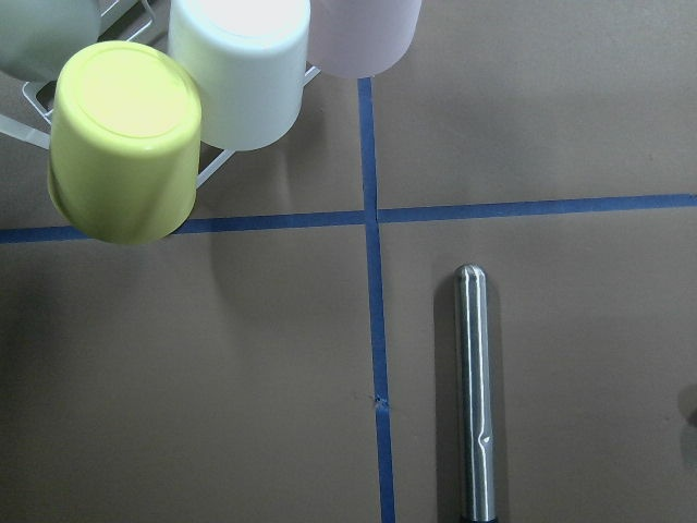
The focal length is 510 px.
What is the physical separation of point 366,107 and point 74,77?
20.5 centimetres

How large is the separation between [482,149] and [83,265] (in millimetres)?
297

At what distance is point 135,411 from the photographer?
35.9 centimetres

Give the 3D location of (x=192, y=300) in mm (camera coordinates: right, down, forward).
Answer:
(-111, 25, 360)

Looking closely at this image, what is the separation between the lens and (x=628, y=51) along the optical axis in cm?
36.7

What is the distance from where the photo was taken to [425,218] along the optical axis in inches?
14.32

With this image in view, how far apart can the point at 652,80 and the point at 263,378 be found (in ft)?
1.17

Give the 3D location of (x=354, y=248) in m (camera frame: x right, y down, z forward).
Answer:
(0.004, -0.011, 0.363)

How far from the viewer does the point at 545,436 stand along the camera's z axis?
14.33 inches

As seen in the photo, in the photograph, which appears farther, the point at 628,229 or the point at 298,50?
the point at 628,229

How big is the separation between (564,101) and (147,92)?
28.8 cm

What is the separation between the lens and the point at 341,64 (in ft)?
0.90

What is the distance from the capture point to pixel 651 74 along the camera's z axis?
0.37 m

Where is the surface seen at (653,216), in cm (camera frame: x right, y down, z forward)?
(22.1, -3.5, 36.6)

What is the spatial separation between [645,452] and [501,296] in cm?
15.4

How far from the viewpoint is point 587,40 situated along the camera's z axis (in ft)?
1.20

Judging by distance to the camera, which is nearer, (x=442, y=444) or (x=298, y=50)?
(x=298, y=50)

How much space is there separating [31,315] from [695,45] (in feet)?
1.70

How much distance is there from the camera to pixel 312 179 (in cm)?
36.2

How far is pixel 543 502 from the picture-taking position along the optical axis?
364 mm
